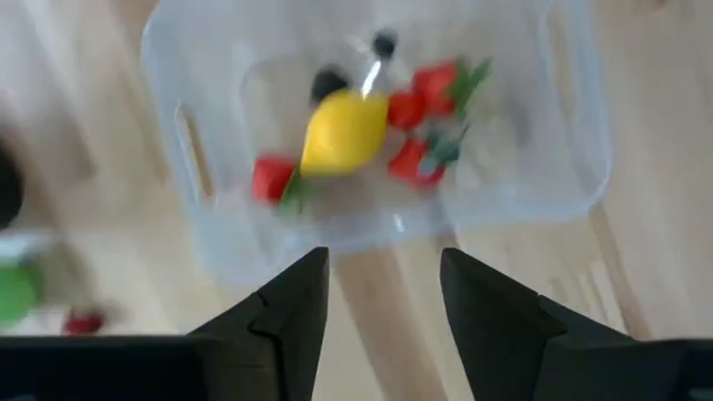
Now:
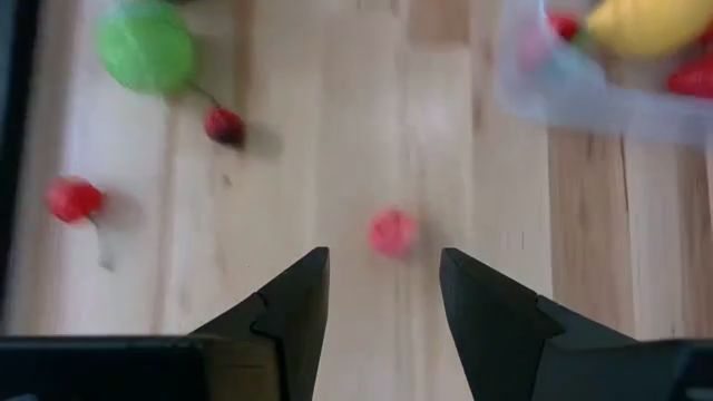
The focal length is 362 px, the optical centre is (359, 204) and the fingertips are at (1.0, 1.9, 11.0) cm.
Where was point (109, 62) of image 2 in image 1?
out of view
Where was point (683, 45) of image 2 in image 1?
[377, 149]
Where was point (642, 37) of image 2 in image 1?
[340, 157]
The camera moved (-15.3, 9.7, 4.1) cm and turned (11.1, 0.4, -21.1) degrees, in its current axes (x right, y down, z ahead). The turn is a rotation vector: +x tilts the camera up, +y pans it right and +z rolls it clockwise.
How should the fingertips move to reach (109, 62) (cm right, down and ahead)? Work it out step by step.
In image 1: out of view, so can't triangulate
Estimated depth ~ 18.8 cm
Right of the camera ~ -13.2 cm
Down from the camera ~ -7.4 cm
Offset = (right, down, depth) - fingertips = (-13.2, -7.4, 18.8) - (1.0, 1.9, 11.0) = (-14.2, -9.3, 7.8) cm
Between the fingers? no
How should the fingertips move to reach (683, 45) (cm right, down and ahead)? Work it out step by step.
In image 1: (377, 149)
Lens distortion: small
Without the rotation = (377, 149) rotated by (-11.1, -0.4, 21.1) degrees = (380, 228)
Shift in x = 380 - 683 = -303 px
Pixels from centre = 380 - 359 = 21 px
Depth = (focal length * move right - pixels from centre * move ahead) / shift = (362 * (-15.3) - 21 * 4.1) / (-303) = (-5538.6 - 86.1) / (-303) = -5624.7 / (-303) = 18.6 cm
Right of the camera ~ 16.9 cm
Down from the camera ~ -8.3 cm
Offset = (right, down, depth) - fingertips = (16.9, -8.3, 18.6) - (1.0, 1.9, 11.0) = (15.9, -10.2, 7.6) cm
Between the fingers? no
